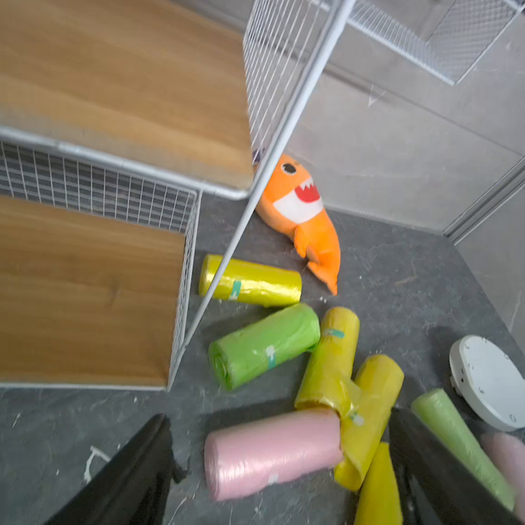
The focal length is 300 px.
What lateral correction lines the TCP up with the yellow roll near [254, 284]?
Left by 3.5 cm
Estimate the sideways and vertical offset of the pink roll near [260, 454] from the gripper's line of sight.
Left by 1.9 cm, then down by 17.9 cm
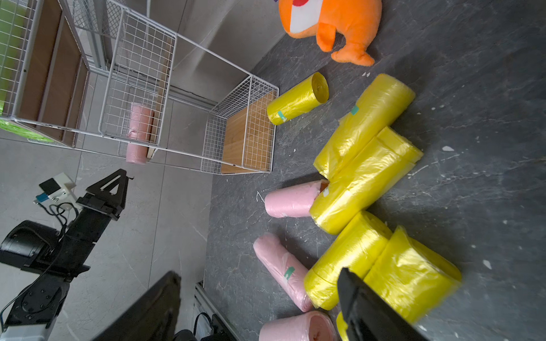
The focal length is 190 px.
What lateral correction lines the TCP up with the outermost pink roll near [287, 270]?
Right by 3.7 cm
